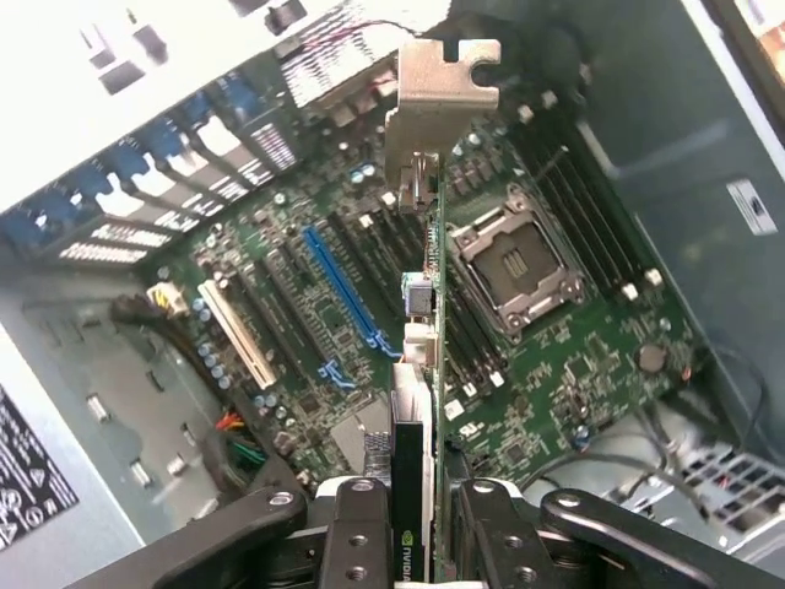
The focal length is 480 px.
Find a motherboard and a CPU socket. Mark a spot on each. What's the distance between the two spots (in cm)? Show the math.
Motherboard: pixel (568, 330), depth ≈ 35.9 cm
CPU socket: pixel (516, 263), depth ≈ 35.5 cm
Difference across the image ≈ 6.4 cm
Depth difference = 35.9 - 35.5 = 0.4 cm
Distance = sqrt(difference across the image^2 + depth difference^2) = sqrt(6.4^2 + 0.4^2) = 6.4 cm
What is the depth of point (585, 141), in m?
0.35
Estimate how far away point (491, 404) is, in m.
0.36
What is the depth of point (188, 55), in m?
0.20
